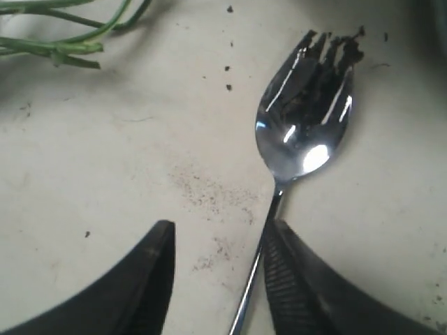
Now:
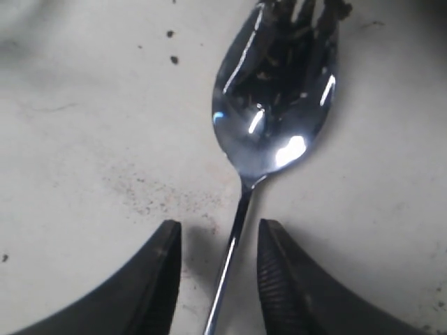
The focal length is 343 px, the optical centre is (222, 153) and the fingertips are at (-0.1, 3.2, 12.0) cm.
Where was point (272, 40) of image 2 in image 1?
[304, 75]
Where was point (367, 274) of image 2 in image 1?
[375, 268]
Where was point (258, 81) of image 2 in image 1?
[292, 104]
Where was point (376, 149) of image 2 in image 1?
[384, 162]
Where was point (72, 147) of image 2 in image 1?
[147, 149]
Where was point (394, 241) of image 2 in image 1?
[398, 241]
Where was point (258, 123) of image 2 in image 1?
[291, 135]
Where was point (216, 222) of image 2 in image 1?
[253, 215]
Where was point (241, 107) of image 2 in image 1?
[279, 122]
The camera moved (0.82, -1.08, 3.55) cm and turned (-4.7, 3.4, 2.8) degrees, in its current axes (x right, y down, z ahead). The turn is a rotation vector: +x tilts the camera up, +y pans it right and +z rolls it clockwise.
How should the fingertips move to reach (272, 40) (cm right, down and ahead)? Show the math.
Match in image 1: (304, 75)
Lens distortion: small
Without the rotation = (304, 75) rotated by (4.7, -3.4, -2.8) degrees = (280, 42)
Shift in x = 280 - 272 = 8 px, too small to triangulate
Depth by eye ≈ 10.4 cm
Right of the camera = (x - centre x) * depth / focal length = (272 - 222) * 10.4 / 343 = 1.5 cm
Down from the camera = (y - centre y) * depth / focal length = (40 - 153) * 10.4 / 343 = -3.4 cm
From the fingertips = (right, down, depth) - fingertips = (1.5, -3.4, 10.4) - (-0.1, 3.2, 12.0) = (1.6, -6.6, -1.6) cm
Would the fingertips close on that exact spot? no
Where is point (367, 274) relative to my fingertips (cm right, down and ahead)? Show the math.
Match in image 1: (375, 268)
Lens distortion: small
Without the rotation = (375, 268) rotated by (4.7, -3.4, -2.8) degrees = (353, 228)
Shift in y = 228 - 274 = -46 px
Pixels from centre = 228 - 153 = 75 px
Depth = (focal length * move down - pixels from centre * move ahead) / shift = (343 * (-1.08) - 75 * 3.55) / (-46) = (-370.44 - 266.25) / (-46) = -636.69 / (-46) = 13.8 cm
Right of the camera = (x - centre x) * depth / focal length = (367 - 222) * 13.8 / 343 = 5.8 cm
Down from the camera = (y - centre y) * depth / focal length = (274 - 153) * 13.8 / 343 = 4.9 cm
From the fingertips = (right, down, depth) - fingertips = (5.8, 4.9, 13.8) - (-0.1, 3.2, 12.0) = (5.9, 1.7, 1.8) cm
Would the fingertips close on that exact spot? no
